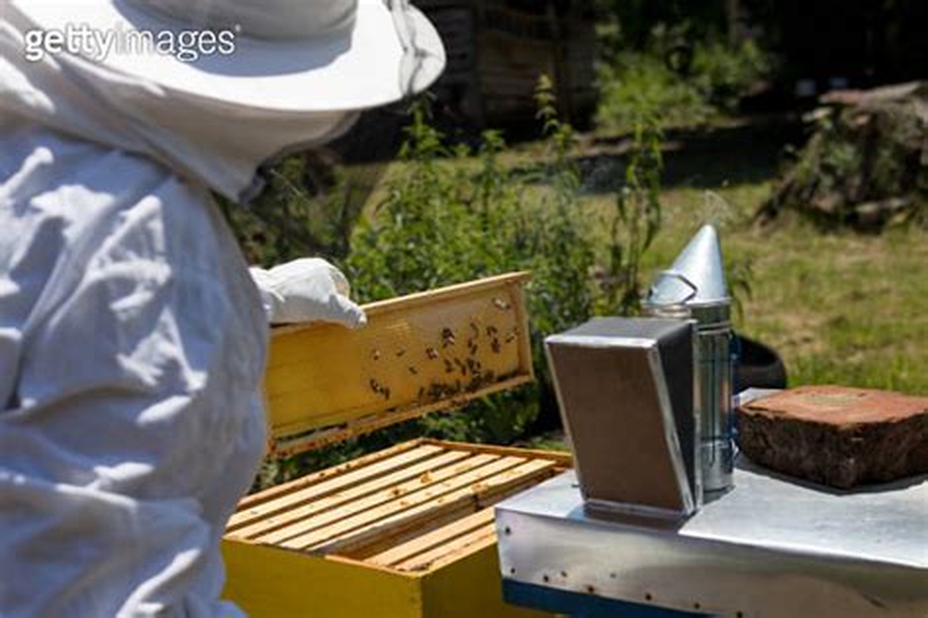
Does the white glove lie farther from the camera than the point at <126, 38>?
yep

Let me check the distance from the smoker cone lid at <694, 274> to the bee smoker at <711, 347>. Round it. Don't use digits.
eight centimetres

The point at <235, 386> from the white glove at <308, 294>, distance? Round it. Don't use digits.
seventy-eight centimetres

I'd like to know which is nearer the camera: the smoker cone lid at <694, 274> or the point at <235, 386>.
the point at <235, 386>

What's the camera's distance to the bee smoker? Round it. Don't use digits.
two hundred thirty-six centimetres

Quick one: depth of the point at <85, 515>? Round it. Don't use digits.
one hundred sixty-three centimetres

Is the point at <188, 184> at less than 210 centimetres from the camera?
yep

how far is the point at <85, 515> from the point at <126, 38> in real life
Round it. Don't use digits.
thirty-seven centimetres

